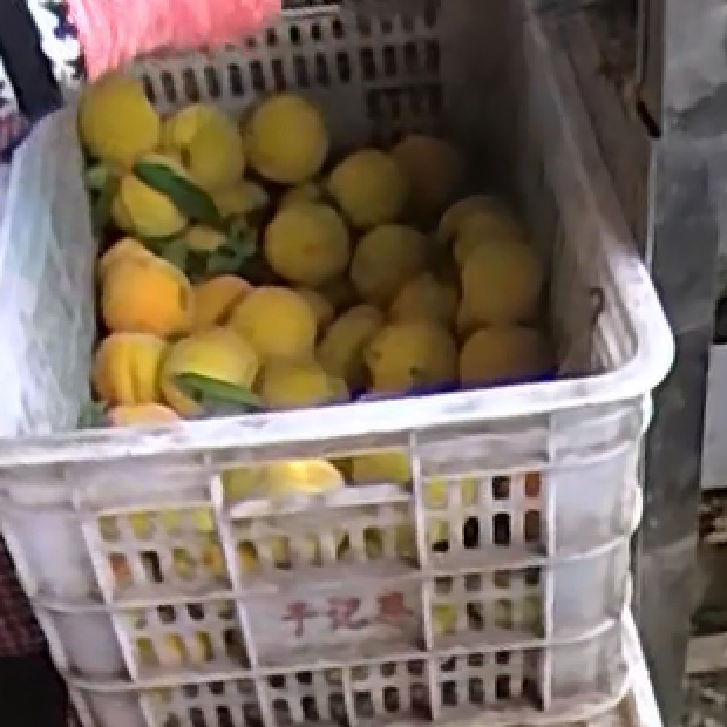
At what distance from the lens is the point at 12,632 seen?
3.286 feet

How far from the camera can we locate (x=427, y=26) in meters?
1.109

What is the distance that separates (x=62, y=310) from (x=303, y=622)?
0.859 feet

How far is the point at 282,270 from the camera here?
110.3 centimetres

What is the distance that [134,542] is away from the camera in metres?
0.751

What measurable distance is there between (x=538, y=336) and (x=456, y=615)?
22.7 centimetres

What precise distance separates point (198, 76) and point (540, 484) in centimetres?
51.8

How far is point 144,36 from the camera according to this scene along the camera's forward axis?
724 millimetres

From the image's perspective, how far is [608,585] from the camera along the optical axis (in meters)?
0.815

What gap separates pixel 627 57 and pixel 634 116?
0.035 m

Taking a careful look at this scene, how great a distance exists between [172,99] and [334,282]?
0.183 m

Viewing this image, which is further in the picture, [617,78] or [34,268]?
[34,268]

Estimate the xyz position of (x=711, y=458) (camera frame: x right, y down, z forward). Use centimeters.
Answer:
(22.7, 6.2, 93.5)

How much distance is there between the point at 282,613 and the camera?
80.1cm

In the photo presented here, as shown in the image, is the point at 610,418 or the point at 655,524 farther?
the point at 655,524

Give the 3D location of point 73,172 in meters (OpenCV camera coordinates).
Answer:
(-0.195, -0.127, 0.992)

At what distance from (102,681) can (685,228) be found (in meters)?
0.416

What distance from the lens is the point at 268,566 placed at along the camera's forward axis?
77.7 cm

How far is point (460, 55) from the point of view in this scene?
1.111 metres

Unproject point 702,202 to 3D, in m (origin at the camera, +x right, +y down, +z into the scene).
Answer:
(0.175, -0.082, 0.757)
